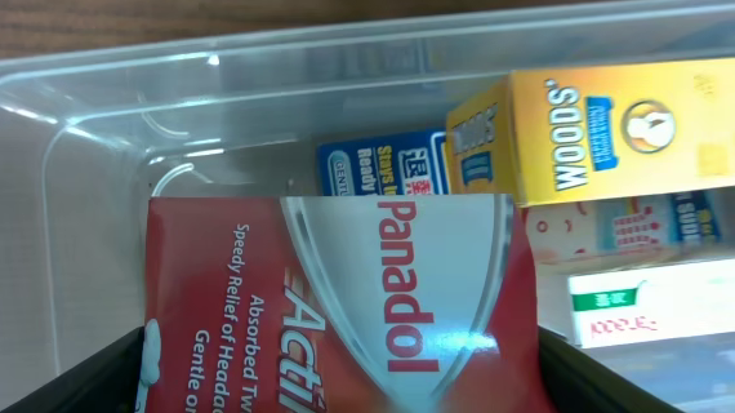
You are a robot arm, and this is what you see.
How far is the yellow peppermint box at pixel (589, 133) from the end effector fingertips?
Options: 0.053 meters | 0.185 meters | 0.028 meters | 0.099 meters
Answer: 0.099 meters
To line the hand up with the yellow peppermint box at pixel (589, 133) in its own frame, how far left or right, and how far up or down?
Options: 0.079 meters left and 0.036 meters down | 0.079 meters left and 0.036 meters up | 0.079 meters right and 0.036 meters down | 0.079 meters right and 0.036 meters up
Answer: 0.079 meters right and 0.036 meters up
